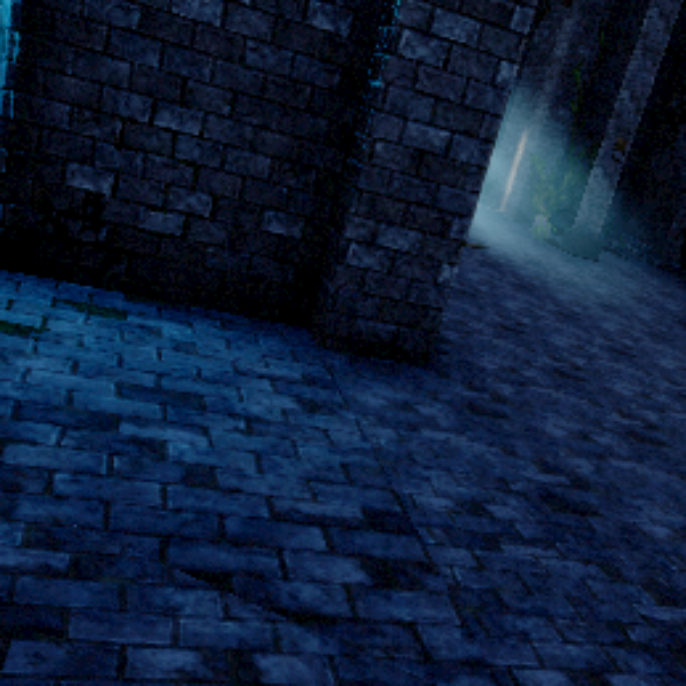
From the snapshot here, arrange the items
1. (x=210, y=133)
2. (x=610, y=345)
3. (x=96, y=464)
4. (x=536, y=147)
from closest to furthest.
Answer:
(x=96, y=464)
(x=210, y=133)
(x=610, y=345)
(x=536, y=147)

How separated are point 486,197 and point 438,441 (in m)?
21.4

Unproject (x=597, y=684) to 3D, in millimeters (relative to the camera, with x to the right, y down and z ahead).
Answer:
(1053, 1418, 3281)

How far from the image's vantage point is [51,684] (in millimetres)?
2619

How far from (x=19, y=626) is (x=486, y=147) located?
5090mm

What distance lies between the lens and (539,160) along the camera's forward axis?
22.8m

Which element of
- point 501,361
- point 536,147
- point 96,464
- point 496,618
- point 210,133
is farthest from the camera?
point 536,147

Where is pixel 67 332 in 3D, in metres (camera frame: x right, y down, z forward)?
(-1.83, -0.03, 5.91)

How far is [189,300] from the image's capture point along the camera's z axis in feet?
23.5

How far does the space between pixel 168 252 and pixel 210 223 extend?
1.34 feet

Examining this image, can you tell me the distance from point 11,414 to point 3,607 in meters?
1.73

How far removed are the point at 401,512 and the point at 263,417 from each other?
48.1 inches

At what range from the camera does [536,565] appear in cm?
418

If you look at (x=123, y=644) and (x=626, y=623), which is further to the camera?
(x=626, y=623)

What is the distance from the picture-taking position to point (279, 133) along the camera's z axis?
6.91 m

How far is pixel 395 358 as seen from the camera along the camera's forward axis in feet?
23.4

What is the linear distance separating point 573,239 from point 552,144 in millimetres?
4890

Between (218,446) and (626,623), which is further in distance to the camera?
(218,446)

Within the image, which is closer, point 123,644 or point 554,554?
point 123,644

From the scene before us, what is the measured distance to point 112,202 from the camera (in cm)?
682

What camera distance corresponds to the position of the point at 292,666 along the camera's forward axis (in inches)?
117

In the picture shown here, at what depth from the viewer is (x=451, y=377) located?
7.12 metres

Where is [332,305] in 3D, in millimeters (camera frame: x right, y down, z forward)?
(-64, -252, 6886)
